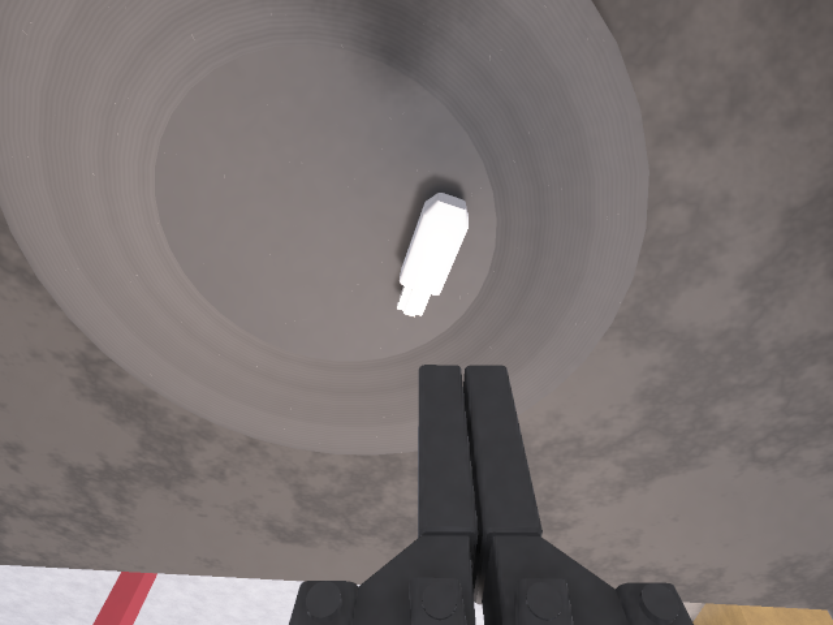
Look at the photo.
The plate at 310,192, relative to the gripper: left side or right side?

Left

Which is closest to the pincers, the point at 335,557 or the plug at 432,251?

The plug at 432,251

Looking at the image, is the point at 268,175 situated on the gripper's left or right?

Left

What distance is the point at 149,180 from the robot's fingertips?

About 16.7 centimetres

How far from the camera would you say the plate at 310,192 is?

About 20.0 centimetres

Would the hand remain short of the point at 268,175 following a 6 centimetres forward move along its axis?

Yes

